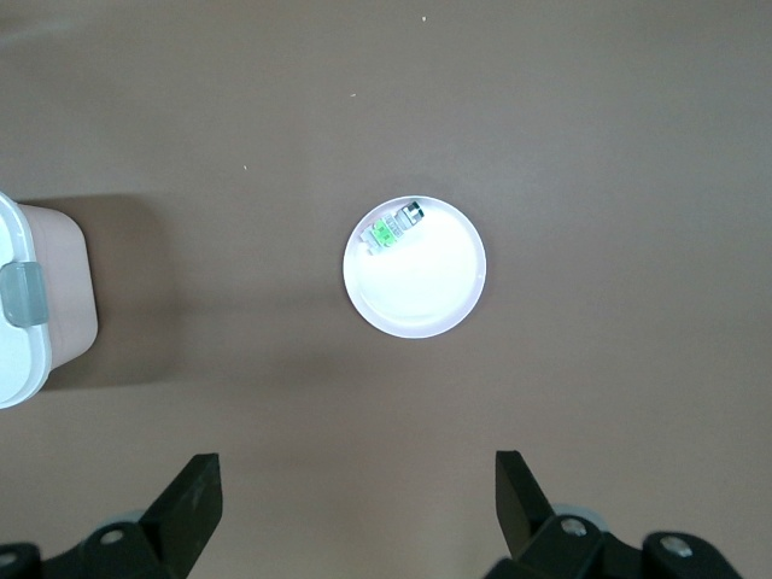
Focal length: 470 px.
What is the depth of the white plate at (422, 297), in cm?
61.0
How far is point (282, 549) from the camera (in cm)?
67.4
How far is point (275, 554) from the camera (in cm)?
67.5
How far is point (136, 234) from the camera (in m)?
0.62
